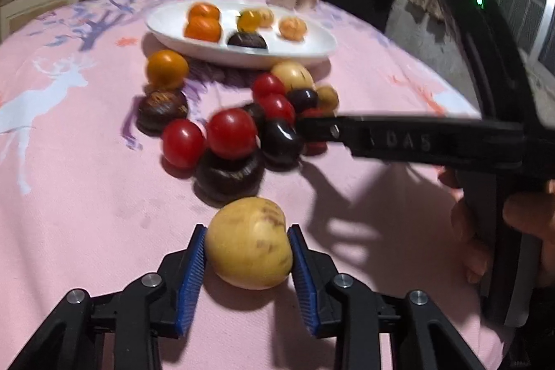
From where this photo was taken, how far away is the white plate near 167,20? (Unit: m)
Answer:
I'd estimate 0.311 m.
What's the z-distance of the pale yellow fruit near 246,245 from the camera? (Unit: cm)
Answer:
Somewhere near 9.4 cm.
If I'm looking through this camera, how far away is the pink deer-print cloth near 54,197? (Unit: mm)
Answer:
126 mm from the camera.
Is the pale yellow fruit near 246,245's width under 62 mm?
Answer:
yes
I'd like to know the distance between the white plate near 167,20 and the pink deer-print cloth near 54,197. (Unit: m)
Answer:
It's about 0.295 m.
